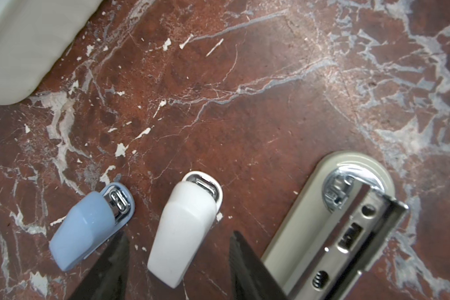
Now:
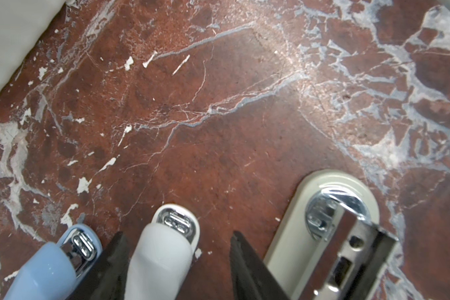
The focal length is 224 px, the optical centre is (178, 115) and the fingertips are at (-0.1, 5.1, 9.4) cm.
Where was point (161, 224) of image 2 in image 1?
[190, 182]
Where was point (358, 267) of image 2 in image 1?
[368, 233]
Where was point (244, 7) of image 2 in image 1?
out of view
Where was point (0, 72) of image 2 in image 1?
[56, 46]
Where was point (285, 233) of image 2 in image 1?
[301, 205]
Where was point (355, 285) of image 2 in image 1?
[364, 248]
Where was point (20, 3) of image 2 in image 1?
out of view
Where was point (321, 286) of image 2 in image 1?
[331, 245]
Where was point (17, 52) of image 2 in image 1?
[71, 30]
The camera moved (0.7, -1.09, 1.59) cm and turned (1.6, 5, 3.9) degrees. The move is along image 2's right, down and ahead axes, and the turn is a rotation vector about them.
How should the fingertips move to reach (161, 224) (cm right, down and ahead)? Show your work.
Match in image 1: (190, 182)
Lens distortion: small
Without the rotation = (190, 182) rotated by (-1.6, -5, -3.9) degrees = (175, 188)
Disparity in y = 188 − 224 = -36 px
Pixels from centre = 188 − 115 = 73 px
Depth = (focal length × move down − pixels from centre × move ahead) ÷ disparity = (224 × (-1.09) − 73 × 1.59) ÷ (-36) = (-244.16 − 116.07) ÷ (-36) = -360.23 ÷ (-36) = 10.0 cm
Right of the camera ≈ -0.8 cm
Down from the camera ≈ 4.6 cm
Offset = (right, down, depth) − fingertips = (-0.8, 4.6, 10.0) − (-0.1, 5.1, 9.4) = (-0.7, -0.5, 0.6) cm
Between the fingers? maybe
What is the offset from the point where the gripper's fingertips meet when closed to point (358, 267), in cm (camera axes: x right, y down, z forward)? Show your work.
Match in image 1: (368, 233)
Lens distortion: small
Without the rotation = (368, 233) rotated by (-1.6, -5, -3.9) degrees = (346, 221)
Disparity in y = 221 − 267 = -46 px
Pixels from centre = 221 − 115 = 106 px
Depth = (focal length × move down − pixels from centre × move ahead) ÷ disparity = (224 × (-1.09) − 106 × 1.59) ÷ (-46) = (-244.16 − 168.54) ÷ (-46) = -412.7 ÷ (-46) = 9.0 cm
Right of the camera ≈ 7.2 cm
Down from the camera ≈ 5.7 cm
Offset = (right, down, depth) − fingertips = (7.2, 5.7, 9.0) − (-0.1, 5.1, 9.4) = (7.3, 0.6, -0.4) cm
Between the fingers? no
